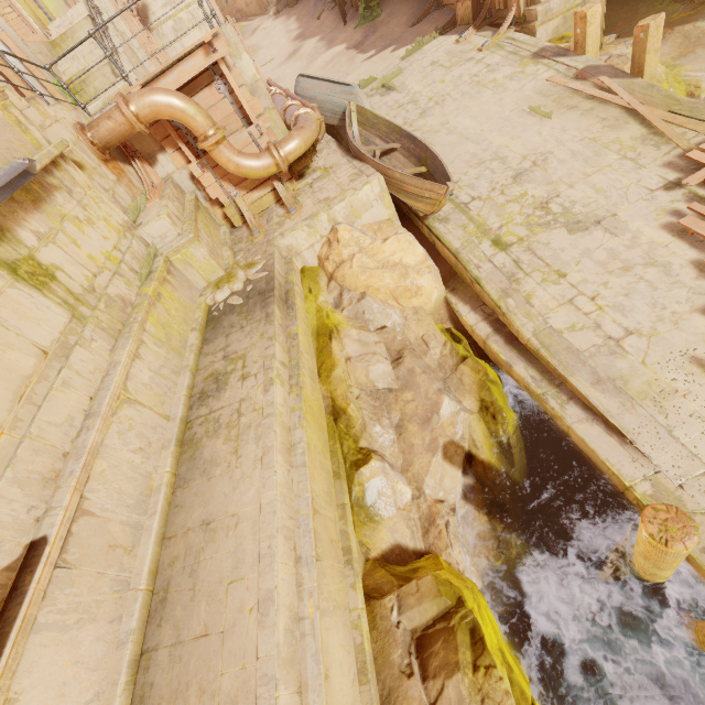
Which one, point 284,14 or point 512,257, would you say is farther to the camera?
point 284,14

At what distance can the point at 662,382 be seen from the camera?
17.0ft

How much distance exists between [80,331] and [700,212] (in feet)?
32.7

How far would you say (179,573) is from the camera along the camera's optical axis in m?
3.94

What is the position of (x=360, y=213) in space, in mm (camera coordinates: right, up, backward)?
(190, 3209, -8117)

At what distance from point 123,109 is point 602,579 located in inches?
447

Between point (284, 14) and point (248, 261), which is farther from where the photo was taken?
point (284, 14)

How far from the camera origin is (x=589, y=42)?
29.3 ft

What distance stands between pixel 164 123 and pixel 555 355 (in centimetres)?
914

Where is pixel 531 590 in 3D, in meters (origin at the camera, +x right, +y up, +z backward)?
(2.65, -3.53, -5.22)

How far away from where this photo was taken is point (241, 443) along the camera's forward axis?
4.71m

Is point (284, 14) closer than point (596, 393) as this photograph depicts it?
No

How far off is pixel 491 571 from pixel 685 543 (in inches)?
120

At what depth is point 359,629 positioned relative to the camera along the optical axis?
4078mm

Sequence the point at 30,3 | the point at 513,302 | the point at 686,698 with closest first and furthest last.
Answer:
the point at 686,698 < the point at 513,302 < the point at 30,3

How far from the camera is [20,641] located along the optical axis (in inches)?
114

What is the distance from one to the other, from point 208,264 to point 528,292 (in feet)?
21.0

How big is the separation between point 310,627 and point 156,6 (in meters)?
29.9

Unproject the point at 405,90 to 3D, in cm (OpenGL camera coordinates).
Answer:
(175, 858, -1156)

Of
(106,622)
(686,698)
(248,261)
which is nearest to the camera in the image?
(106,622)

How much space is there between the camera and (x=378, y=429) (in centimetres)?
589

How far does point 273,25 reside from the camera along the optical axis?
71.9 feet

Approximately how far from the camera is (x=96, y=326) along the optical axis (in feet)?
16.4
